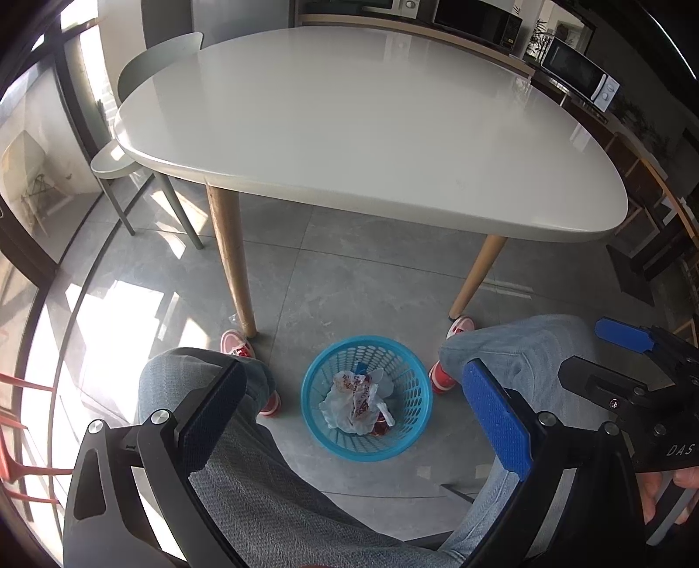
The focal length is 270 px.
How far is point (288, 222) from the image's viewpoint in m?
1.022

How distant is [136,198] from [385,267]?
1.355 m

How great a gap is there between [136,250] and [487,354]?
1.339m

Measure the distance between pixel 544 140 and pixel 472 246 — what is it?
0.941m

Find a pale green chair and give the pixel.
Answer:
[115, 163]

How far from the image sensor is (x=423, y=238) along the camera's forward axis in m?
1.055

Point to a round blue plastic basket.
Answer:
(409,431)

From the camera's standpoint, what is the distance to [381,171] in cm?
11.2

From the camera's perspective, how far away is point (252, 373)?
1.654 feet

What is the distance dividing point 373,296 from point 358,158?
799 millimetres

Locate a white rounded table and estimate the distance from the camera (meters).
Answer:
(371, 131), 0.131 meters

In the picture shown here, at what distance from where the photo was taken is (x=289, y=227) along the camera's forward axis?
3.323ft

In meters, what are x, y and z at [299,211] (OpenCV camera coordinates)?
(-0.223, -0.316, 1.058)

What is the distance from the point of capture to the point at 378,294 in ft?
2.989

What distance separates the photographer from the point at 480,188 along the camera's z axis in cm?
11.6

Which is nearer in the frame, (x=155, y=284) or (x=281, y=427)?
(x=281, y=427)

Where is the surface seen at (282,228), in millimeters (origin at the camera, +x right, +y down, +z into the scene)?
(-279, -232, 1006)

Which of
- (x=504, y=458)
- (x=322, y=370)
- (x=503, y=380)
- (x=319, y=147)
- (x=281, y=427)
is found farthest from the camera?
(x=281, y=427)

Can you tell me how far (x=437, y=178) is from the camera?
0.376 feet

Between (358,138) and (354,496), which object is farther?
(354,496)
